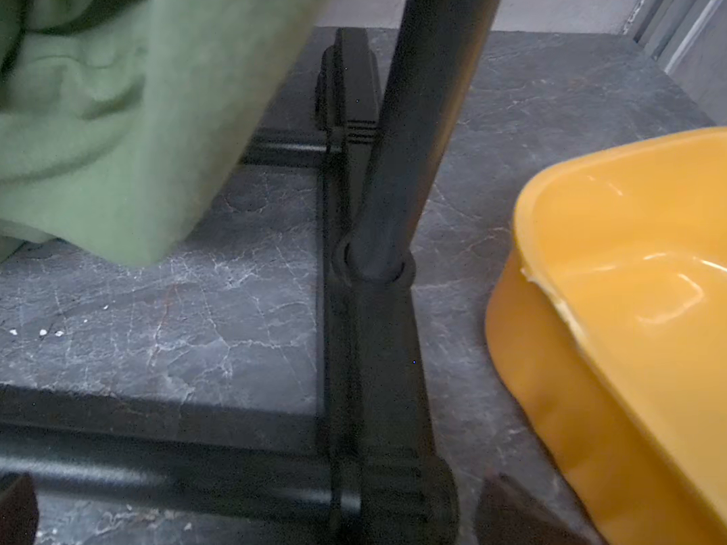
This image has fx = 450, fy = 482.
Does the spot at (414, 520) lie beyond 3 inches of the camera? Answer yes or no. Yes.
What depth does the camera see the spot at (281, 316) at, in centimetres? I'd say 20.9 centimetres.
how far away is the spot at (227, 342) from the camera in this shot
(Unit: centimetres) 19.7 centimetres or so.
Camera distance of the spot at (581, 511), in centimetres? It's 18.7 centimetres away.
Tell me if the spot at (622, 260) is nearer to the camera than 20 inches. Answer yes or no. Yes.
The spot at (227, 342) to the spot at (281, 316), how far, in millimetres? About 27 millimetres.
